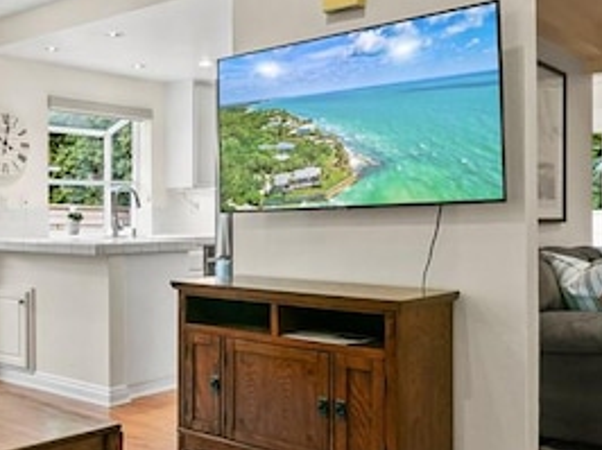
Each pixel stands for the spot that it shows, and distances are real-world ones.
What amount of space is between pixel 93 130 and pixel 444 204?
13.0 ft

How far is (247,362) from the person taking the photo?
3204 mm

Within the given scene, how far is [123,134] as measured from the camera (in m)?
6.57

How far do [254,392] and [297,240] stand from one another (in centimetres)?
77

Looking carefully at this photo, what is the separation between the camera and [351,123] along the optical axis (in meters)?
3.31

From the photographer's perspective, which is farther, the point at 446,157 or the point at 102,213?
the point at 102,213

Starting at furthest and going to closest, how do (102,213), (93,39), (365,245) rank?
(102,213) → (93,39) → (365,245)

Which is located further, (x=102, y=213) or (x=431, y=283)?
(x=102, y=213)

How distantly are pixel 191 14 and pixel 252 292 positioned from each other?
1925mm

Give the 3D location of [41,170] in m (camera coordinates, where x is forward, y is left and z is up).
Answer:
(5.48, 1.89, 0.40)

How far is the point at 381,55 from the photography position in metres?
3.21

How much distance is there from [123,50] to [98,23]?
0.78 m

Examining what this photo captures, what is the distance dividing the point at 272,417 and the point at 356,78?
140 centimetres

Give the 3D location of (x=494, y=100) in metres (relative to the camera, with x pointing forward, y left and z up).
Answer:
(3.00, -0.67, 0.45)

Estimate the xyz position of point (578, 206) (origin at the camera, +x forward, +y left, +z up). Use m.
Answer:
(5.42, -1.70, 0.12)

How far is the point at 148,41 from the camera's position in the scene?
5012 mm

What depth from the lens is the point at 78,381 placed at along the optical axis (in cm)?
452

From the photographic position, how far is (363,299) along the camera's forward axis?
2890 mm

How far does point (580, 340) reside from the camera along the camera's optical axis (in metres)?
3.75

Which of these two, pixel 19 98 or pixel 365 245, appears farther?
pixel 19 98

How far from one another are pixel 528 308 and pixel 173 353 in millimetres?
2429

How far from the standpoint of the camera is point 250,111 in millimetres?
3591

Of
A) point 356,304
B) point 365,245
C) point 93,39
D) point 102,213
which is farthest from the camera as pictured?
point 102,213
